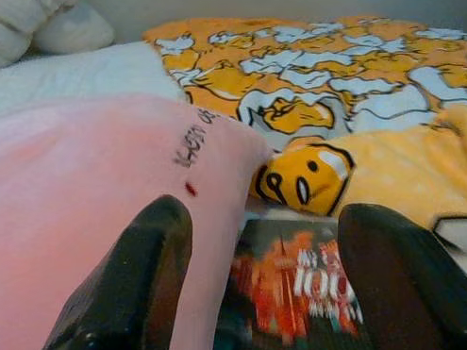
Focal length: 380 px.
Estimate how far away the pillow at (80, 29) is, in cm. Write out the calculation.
Actual span ≈ 19.3 cm
Edges: (40, 50), (103, 18)
Span in pixels = √((103 − 40)² + (50 − 18)²) = 71 px
Distance = focal length × actual span / span in pixels = 380 × 19.3 / 71 = 103.3 cm
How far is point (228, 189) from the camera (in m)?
0.26
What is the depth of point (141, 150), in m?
0.22
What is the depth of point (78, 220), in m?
0.17
